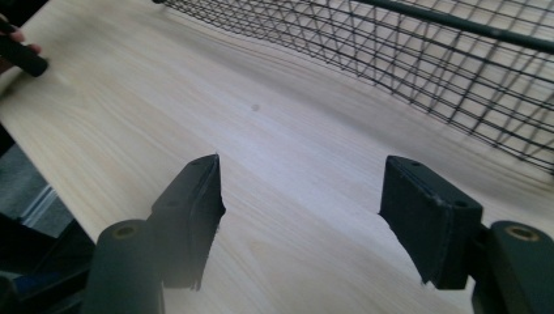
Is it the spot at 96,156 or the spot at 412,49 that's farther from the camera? the spot at 96,156
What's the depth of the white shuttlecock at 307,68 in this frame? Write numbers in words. not in view
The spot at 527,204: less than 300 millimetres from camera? yep
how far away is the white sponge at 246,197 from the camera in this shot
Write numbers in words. not in the image
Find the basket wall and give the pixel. 456,72
